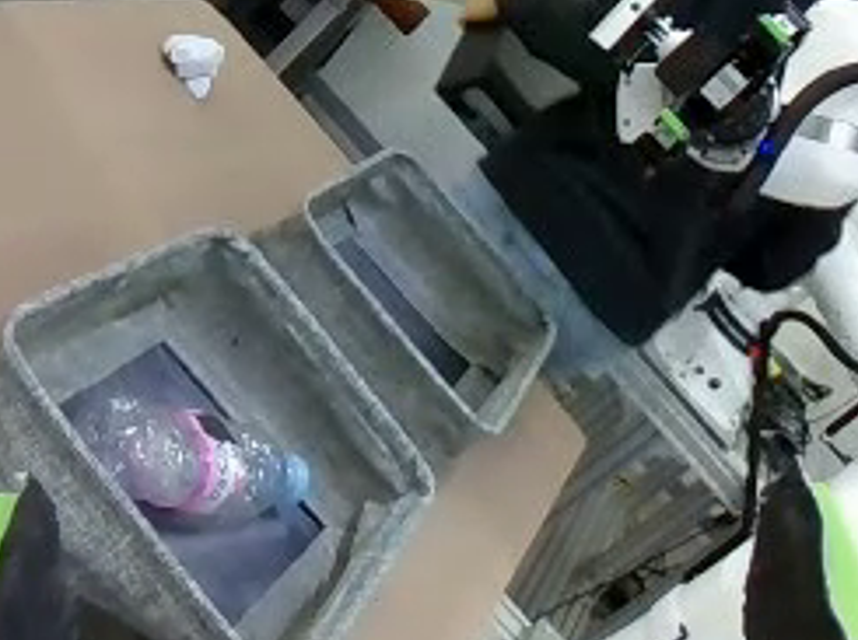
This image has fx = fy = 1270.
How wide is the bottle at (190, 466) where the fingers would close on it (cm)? about 6.1 cm
